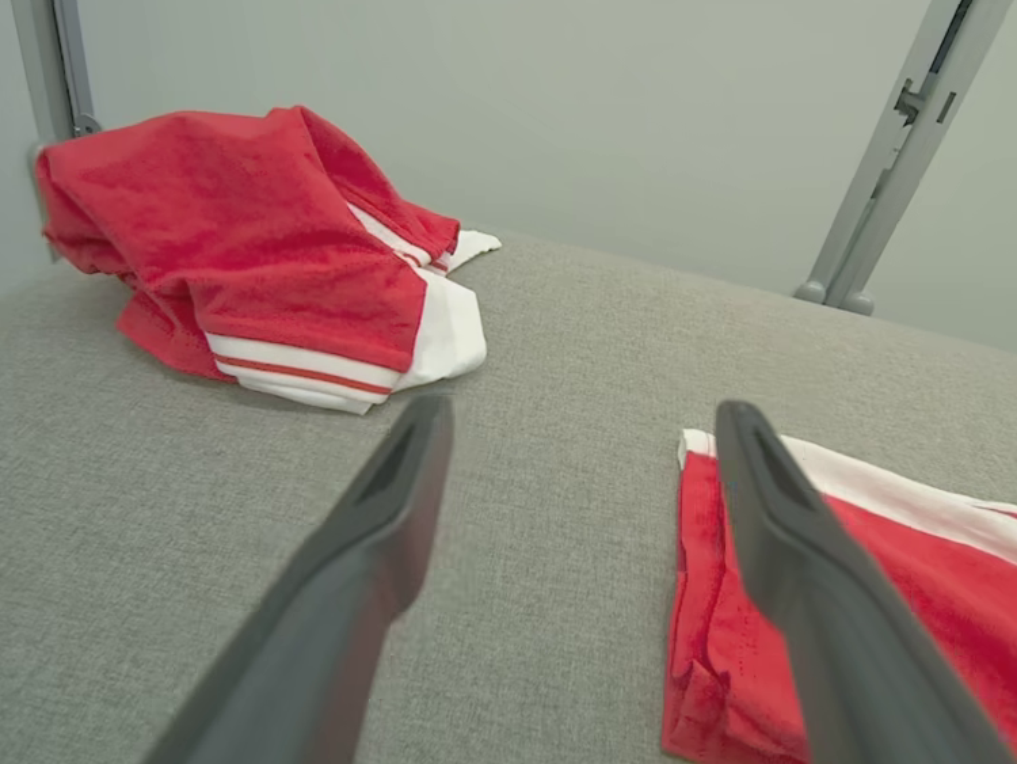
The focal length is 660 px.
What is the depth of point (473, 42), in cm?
75.4
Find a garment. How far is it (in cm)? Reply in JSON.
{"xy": [242, 213], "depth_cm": 28.2}
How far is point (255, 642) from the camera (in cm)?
6.4
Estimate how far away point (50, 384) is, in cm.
28.6
